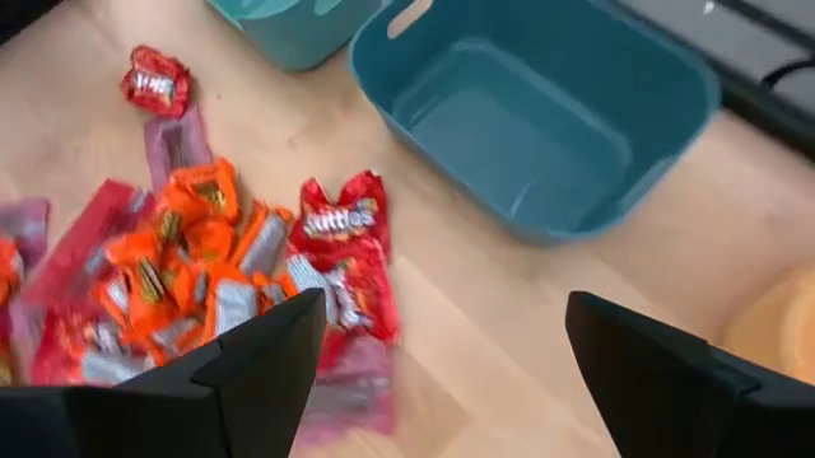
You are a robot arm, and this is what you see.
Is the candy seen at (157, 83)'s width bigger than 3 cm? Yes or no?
Yes.
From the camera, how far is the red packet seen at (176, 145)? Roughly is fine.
I'd estimate 35 cm.
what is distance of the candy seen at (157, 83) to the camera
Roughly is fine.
Its depth is about 36 cm.
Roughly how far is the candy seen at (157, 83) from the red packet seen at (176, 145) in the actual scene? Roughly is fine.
Around 6 cm, point to point.
